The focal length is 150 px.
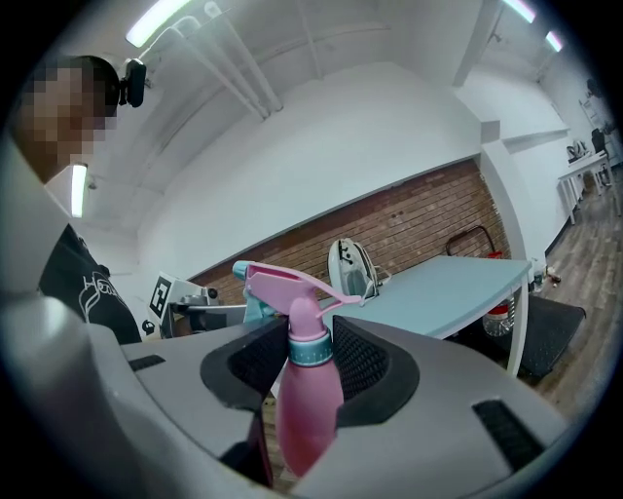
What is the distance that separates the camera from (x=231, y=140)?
145.1cm

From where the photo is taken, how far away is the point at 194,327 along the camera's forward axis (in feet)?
0.49

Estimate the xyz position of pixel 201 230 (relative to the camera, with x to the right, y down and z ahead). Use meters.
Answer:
(-1.309, -0.193, 1.492)

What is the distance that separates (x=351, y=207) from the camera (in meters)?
1.22

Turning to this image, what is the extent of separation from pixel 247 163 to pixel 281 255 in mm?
1040

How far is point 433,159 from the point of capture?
3.023 feet

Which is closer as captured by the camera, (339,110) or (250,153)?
(339,110)

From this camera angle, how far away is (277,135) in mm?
1284

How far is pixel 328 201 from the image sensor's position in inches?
44.58

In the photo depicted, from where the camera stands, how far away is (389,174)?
102.0 centimetres

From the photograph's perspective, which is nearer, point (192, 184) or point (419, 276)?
point (419, 276)

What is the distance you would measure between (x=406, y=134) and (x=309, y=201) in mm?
1084

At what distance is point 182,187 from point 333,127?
2.17 m

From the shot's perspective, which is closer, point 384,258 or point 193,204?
point 384,258

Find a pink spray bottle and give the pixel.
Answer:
(307,414)

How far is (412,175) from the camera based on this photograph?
98.5 centimetres

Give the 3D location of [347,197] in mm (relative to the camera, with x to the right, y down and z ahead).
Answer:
(273, -386, 1098)

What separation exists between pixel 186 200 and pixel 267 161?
1337 millimetres
